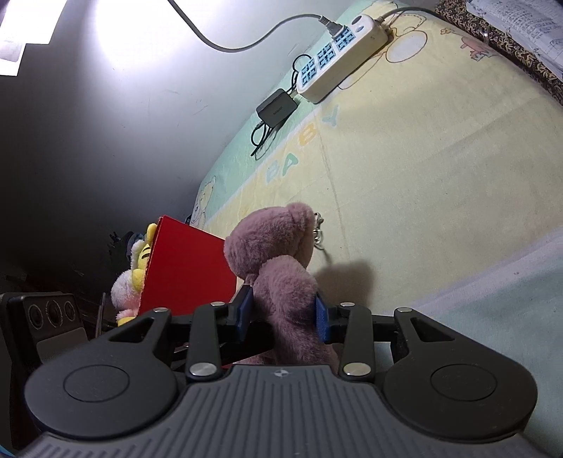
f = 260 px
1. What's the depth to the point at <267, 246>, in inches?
5.9
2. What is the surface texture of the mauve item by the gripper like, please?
fuzzy and curly
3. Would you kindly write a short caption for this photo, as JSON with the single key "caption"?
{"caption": "A black robotic gripper at a fuzzy mauve soft toy on a pastel mat"}
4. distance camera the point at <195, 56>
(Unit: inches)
20.0
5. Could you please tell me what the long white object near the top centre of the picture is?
a power strip
